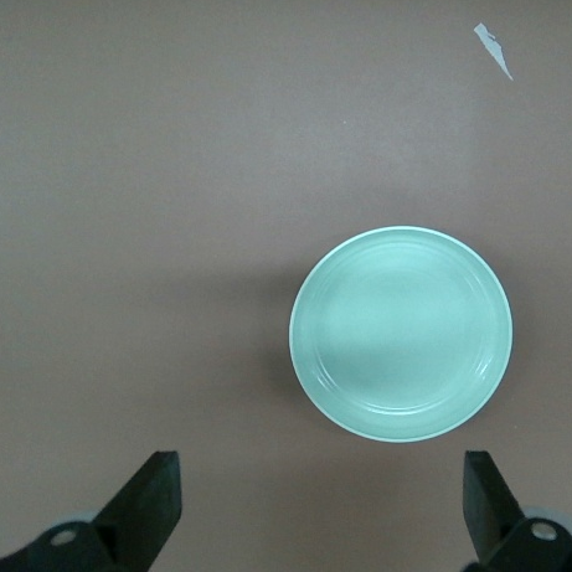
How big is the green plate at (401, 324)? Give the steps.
Physical size ≈ 19.7 cm
Edge pixels: (289, 333), (511, 333)
Size in the image = 511 - 289 = 222 px
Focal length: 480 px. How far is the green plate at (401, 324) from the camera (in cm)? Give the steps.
Depth = focal length * physical size / size in the image = 480 * 19.7 / 222 = 42.6 cm
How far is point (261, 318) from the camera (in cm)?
44.9
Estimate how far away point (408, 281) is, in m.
0.440
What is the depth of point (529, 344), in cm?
45.6
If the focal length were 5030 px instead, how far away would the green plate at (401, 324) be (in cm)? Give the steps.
Depth = focal length * physical size / size in the image = 5030 * 19.7 / 222 = 446.4 cm
